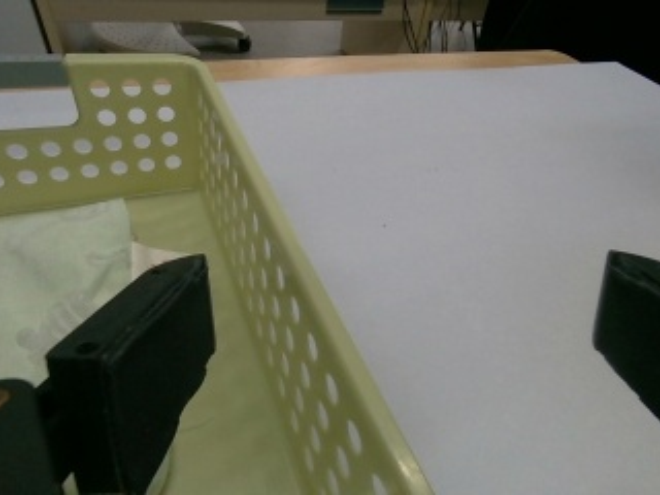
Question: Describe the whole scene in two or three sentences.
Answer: A yellow-green plastic container with rows of round holes in its sides stands on a white surface, with some pale, soft-looking material inside. Two dark gripper fingers reach in from the left and right edges. Behind the white surface are a wooden edge, some cables and other items in the background.

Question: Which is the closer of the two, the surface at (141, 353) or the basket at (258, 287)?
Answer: the surface at (141, 353)

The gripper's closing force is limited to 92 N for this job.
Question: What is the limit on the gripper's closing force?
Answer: 92 N

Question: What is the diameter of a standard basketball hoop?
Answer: A standard basketball hoop is 18 inches (about 46 cm) in diameter.

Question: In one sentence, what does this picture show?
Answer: It shows a gripper's view of a perforated green container on a white surface, with pale material lying inside it.

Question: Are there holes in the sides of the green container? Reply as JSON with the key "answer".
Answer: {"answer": "yes"}

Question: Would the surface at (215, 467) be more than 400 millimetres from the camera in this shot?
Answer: no

